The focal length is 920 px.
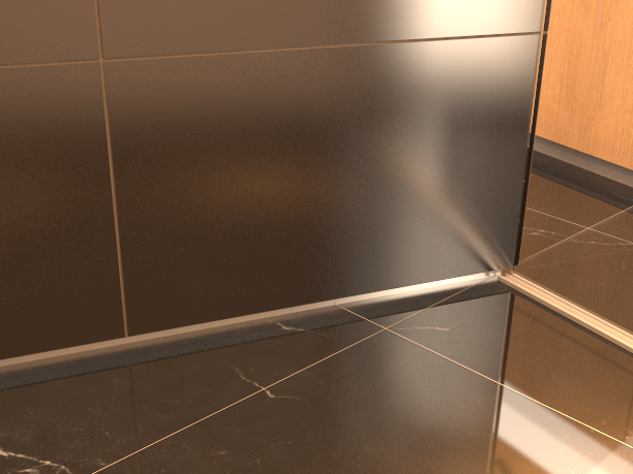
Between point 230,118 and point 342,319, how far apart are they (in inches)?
32.5

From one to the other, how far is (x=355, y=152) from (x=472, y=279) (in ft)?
2.61

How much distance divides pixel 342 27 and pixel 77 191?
933mm

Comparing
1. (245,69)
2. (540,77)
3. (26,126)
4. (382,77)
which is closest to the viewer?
(26,126)

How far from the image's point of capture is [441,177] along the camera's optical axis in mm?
3179

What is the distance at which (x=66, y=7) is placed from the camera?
2.51 meters

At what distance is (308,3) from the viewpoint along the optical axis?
276 centimetres

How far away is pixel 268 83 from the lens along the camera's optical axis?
2804 millimetres

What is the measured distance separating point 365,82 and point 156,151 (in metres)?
0.69

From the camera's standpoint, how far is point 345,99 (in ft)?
9.60

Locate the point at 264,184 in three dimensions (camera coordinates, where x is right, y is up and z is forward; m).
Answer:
(-0.16, 0.17, 2.93)

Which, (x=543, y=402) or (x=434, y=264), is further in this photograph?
(x=434, y=264)

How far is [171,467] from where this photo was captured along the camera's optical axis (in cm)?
242

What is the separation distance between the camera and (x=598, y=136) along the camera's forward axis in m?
2.99

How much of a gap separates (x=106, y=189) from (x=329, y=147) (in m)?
0.71

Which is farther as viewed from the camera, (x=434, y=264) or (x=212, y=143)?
(x=434, y=264)

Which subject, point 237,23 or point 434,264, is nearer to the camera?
point 237,23

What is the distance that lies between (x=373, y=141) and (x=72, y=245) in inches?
39.6

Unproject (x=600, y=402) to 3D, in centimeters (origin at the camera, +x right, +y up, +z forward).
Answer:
(86, -50, 271)

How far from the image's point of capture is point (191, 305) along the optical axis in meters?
2.99

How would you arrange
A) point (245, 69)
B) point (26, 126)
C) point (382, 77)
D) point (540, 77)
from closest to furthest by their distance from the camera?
point (26, 126), point (245, 69), point (382, 77), point (540, 77)

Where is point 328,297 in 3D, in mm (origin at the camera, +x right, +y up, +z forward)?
(42, -212, 3186)

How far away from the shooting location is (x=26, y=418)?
262cm
